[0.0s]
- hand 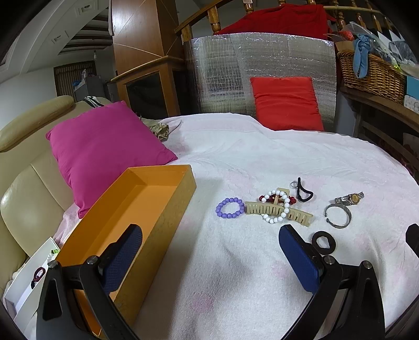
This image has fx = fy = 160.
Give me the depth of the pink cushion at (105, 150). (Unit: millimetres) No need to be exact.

405 mm

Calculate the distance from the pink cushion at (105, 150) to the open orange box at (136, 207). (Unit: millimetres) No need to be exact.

212 mm

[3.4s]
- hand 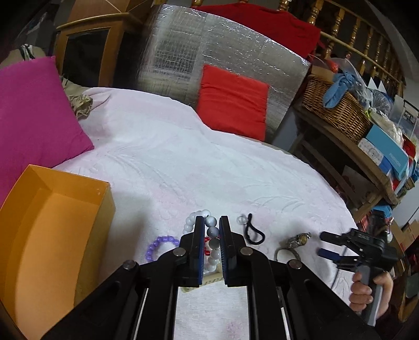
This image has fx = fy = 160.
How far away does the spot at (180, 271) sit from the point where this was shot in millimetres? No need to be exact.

66 mm

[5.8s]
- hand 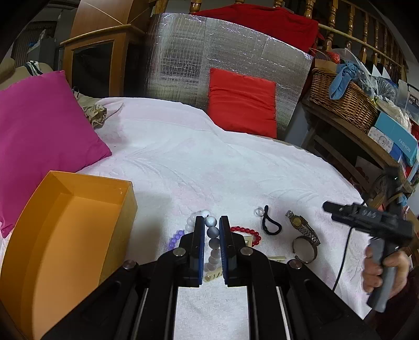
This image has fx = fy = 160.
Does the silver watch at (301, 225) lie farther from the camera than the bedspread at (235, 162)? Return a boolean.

false

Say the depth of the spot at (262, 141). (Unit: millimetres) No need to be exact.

639 mm

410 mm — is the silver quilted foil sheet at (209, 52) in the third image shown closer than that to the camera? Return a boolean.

false

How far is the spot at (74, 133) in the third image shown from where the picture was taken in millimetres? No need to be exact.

278 mm

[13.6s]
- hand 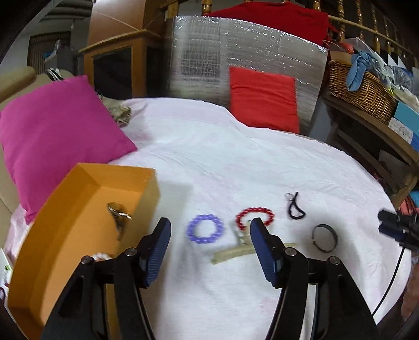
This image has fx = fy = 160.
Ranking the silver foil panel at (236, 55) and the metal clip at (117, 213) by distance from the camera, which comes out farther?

the silver foil panel

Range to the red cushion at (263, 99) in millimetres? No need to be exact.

736 mm

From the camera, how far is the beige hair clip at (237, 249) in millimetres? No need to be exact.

208 mm

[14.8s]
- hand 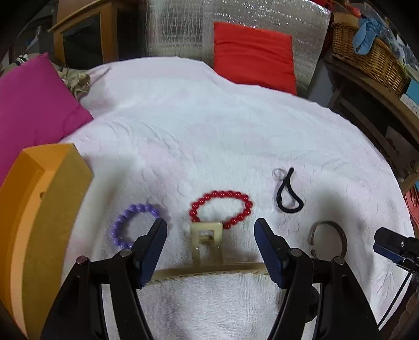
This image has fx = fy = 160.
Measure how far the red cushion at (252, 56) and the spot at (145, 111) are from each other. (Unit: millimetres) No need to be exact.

550 mm

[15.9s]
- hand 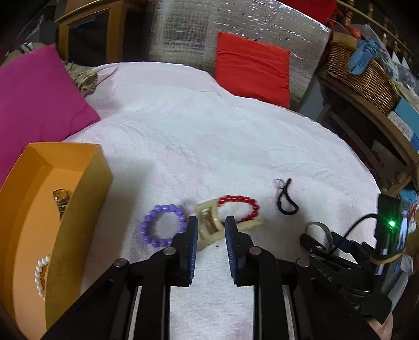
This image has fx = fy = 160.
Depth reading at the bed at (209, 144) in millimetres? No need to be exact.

292 mm

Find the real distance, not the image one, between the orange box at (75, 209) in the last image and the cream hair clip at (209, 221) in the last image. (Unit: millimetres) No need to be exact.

146 mm

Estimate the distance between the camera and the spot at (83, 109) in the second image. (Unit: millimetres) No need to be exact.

334 mm

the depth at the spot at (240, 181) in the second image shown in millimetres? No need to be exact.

403 mm

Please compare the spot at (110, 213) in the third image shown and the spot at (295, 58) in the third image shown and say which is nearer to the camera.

the spot at (110, 213) in the third image shown

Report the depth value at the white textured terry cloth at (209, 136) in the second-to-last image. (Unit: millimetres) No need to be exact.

252 mm

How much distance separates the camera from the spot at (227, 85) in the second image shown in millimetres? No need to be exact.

752 mm

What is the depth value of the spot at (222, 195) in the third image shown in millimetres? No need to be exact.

330 mm

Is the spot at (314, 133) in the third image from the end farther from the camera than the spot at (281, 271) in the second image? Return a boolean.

true

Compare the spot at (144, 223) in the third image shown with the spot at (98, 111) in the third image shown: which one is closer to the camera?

the spot at (144, 223) in the third image shown

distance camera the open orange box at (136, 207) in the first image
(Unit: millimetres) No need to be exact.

359 mm

